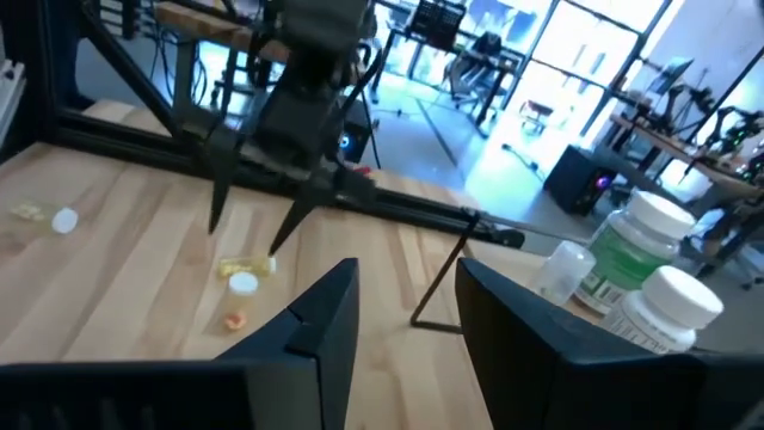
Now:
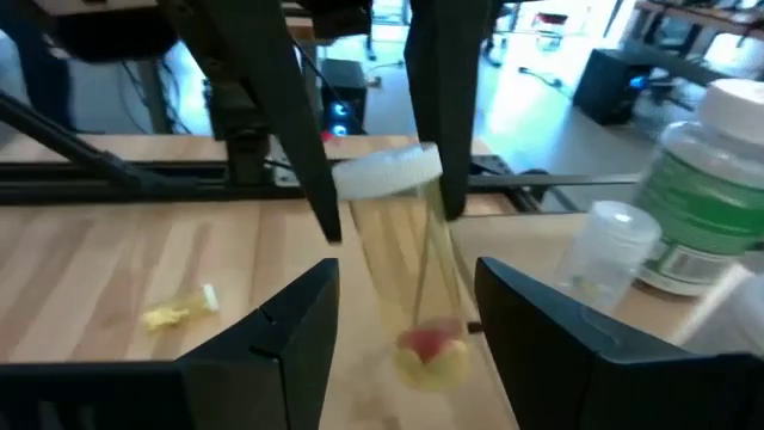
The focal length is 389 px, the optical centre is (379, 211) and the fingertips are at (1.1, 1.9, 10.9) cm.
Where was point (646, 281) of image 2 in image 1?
[583, 300]
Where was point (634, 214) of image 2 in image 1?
[586, 254]
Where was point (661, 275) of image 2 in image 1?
[594, 298]
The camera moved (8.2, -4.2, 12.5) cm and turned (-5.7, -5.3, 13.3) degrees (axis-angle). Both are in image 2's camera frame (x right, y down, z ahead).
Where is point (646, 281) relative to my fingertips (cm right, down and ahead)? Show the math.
Same point in image 1: (583, 300)
Lens distortion: small
Without the rotation = (583, 300) rotated by (5.7, 5.3, -13.3) degrees = (640, 209)
Shift in y = 209 - 281 = -72 px
Pixels from centre = 209 - 211 = -2 px
Depth = (focal length × move down - pixels from centre × move ahead) / shift = (389 × (-4.2) - (-2) × 12.5) / (-72) = (-1633.8 - (-25)) / (-72) = -1608.8 / (-72) = 22.3 cm
Right of the camera ≈ 15.6 cm
Down from the camera ≈ 4.1 cm
Offset = (right, down, depth) - fingertips = (15.6, 4.1, 22.3) - (1.1, 1.9, 10.9) = (14.5, 2.2, 11.4) cm
Between the fingers? no
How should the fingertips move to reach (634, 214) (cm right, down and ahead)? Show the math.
Same point in image 1: (586, 254)
Lens distortion: small
Without the rotation = (586, 254) rotated by (5.7, 5.3, -13.3) degrees = (635, 161)
Shift in y = 161 - 214 = -53 px
Pixels from centre = 161 - 211 = -50 px
Depth = (focal length × move down - pixels from centre × move ahead) / shift = (389 × (-4.2) - (-50) × 12.5) / (-53) = (-1633.8 - (-625)) / (-53) = -1008.8 / (-53) = 19.0 cm
Right of the camera ≈ 12.7 cm
Down from the camera ≈ 0.2 cm
Offset = (right, down, depth) - fingertips = (12.7, 0.2, 19.0) - (1.1, 1.9, 10.9) = (11.6, -1.7, 8.1) cm
Between the fingers? no
